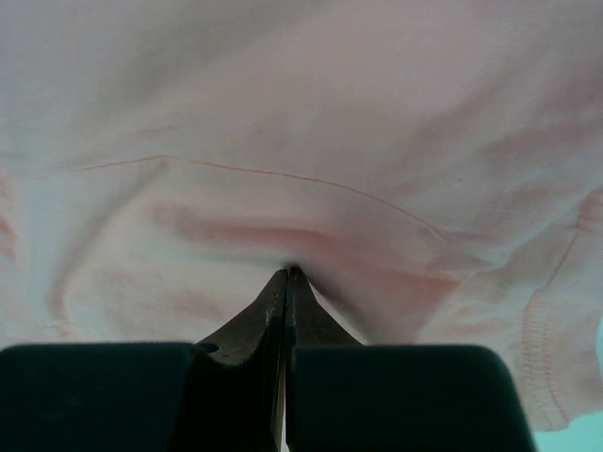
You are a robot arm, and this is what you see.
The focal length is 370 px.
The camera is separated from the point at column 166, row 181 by 141 millimeters.
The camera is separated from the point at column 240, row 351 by 72 millimeters.
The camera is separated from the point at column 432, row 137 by 115 millimeters.
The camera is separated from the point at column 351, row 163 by 125 millimeters.
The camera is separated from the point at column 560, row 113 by 104 millimeters.
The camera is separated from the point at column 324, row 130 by 121 millimeters.
